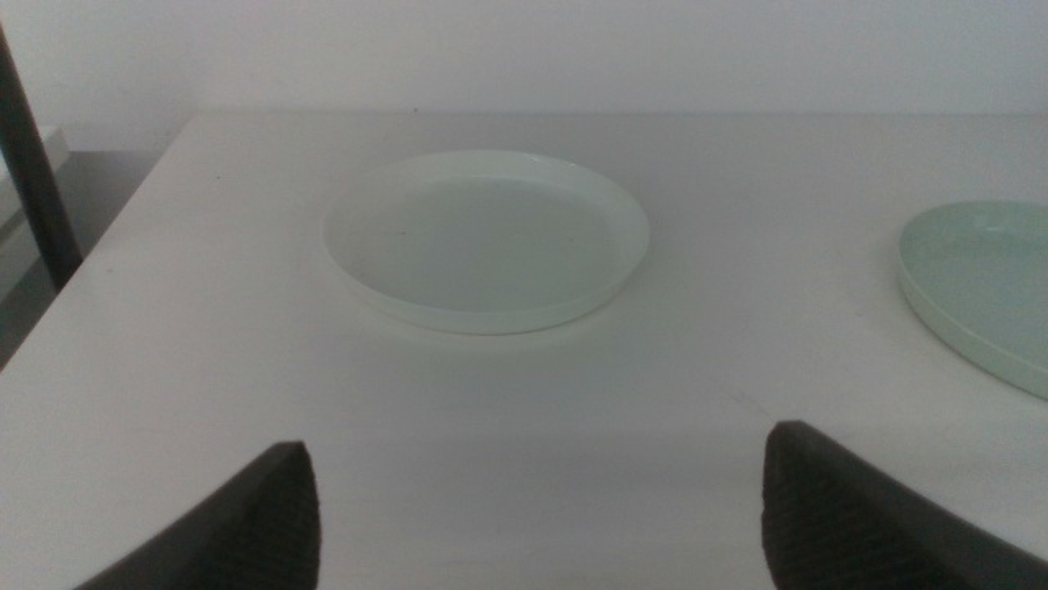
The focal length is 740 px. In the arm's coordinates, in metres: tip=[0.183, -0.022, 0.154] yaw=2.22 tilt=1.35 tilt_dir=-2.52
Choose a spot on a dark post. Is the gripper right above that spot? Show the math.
Dark post: at (33, 164)
Spot straight below the gripper: below the picture
Error right in the picture ≈ -0.242 m
Error up in the picture ≈ 0.267 m
Picture right, in the arm's axes = (cos(yaw), sin(yaw)) = (cos(2.22), sin(2.22)) = (-0.605, 0.797)
Picture up, in the arm's axes = (-sin(yaw), cos(yaw)) = (-0.797, -0.605)
Move = error right * picture right + error up * picture up = -0.242 * (-0.605, 0.797) + 0.267 * (-0.797, -0.605) = (-0.066, -0.354) m
Goal = tip + move = (0.183, -0.022) + (-0.066, -0.354) = (0.117, -0.376) m
Length of the move = sqrt((-0.066)^2 + (-0.354)^2) = 0.360 m
Lined up (within 0.02 m)? 0.360 >= 0.02, so no
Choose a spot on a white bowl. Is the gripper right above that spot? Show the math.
White bowl: at (487, 238)
Spot straight below the gripper: below the picture
Error right in the picture ≈ -0.014 m
Error up in the picture ≈ 0.303 m
Picture right, in the arm's axes = (cos(yaw), sin(yaw)) = (cos(2.22), sin(2.22)) = (-0.605, 0.797)
Picture up, in the arm's axes = (-sin(yaw), cos(yaw)) = (-0.797, -0.605)
Move = error right * picture right + error up * picture up = -0.014 * (-0.605, 0.797) + 0.303 * (-0.797, -0.605) = (-0.233, -0.194) m
Goal = tip + move = (0.183, -0.022) + (-0.233, -0.194) = (-0.050, -0.216) m
Length of the move = sqrt((-0.233)^2 + (-0.194)^2) = 0.303 m
Lined up (within 0.02 m)? 0.303 >= 0.02, so no
